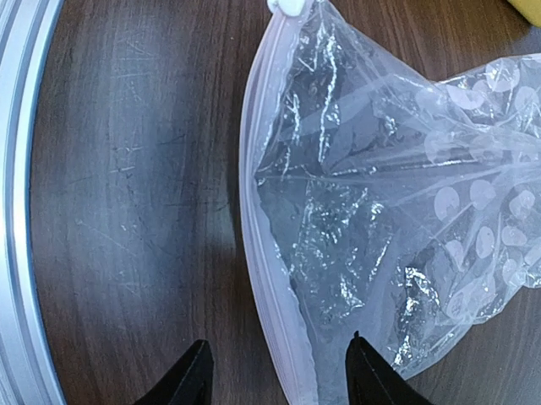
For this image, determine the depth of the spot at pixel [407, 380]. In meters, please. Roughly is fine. The spot at pixel [407, 380] sits about 0.17m away.
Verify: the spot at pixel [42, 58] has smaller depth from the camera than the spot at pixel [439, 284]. Yes.
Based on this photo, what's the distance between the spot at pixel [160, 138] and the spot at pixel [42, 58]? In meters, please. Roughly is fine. Straight line: 0.11m.
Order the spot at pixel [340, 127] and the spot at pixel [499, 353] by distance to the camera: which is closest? The spot at pixel [340, 127].
